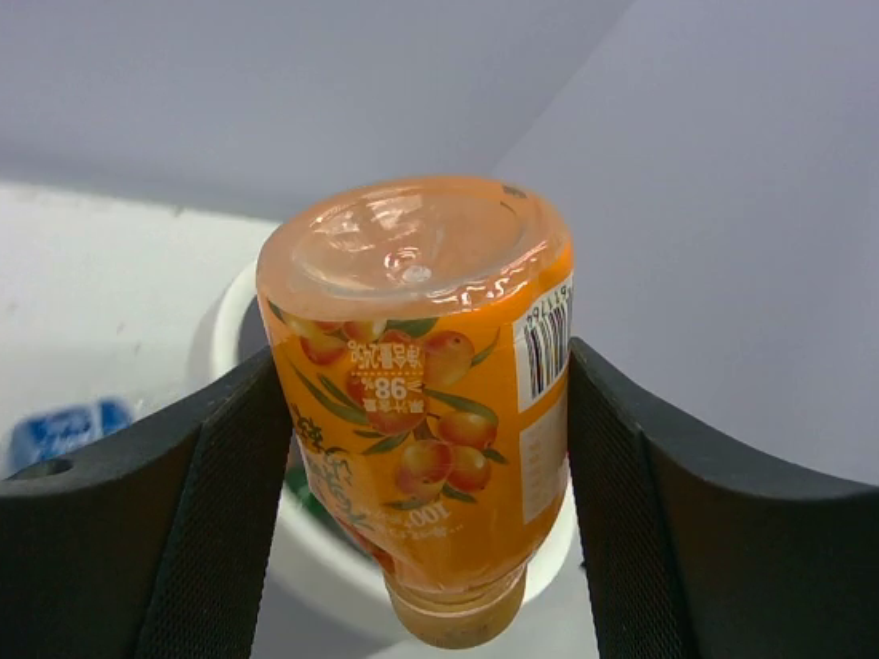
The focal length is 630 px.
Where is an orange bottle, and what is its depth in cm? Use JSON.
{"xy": [414, 298], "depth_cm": 10.3}
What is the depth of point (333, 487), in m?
0.124
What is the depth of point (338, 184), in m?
0.902
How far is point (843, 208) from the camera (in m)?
0.714
